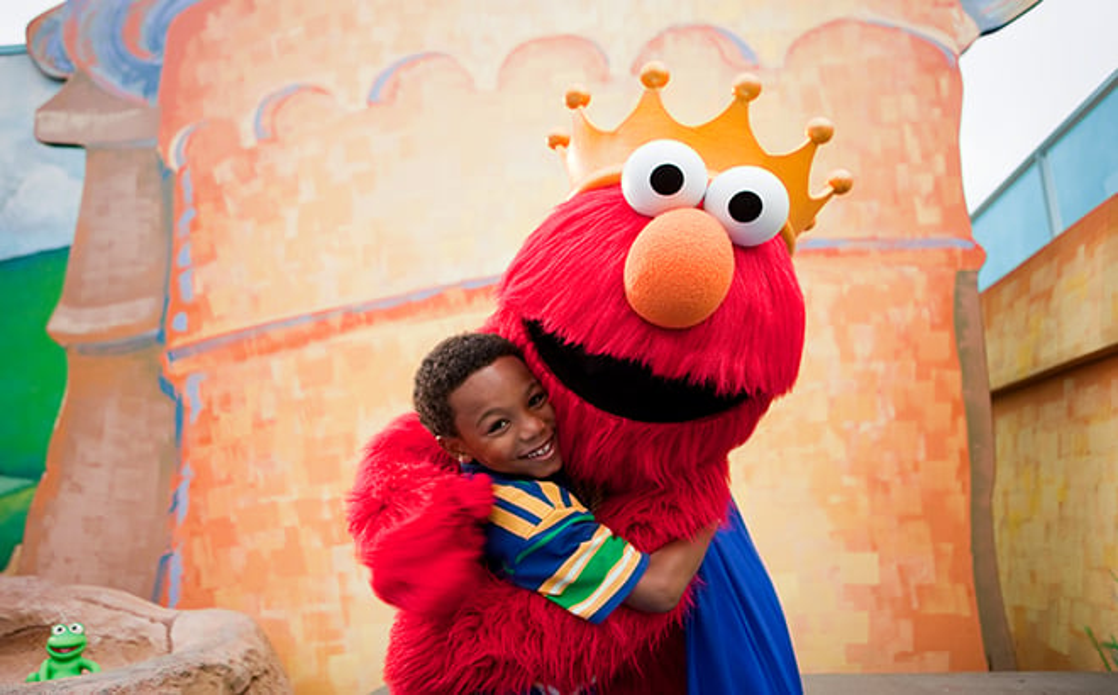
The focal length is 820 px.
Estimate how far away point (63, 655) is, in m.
1.870
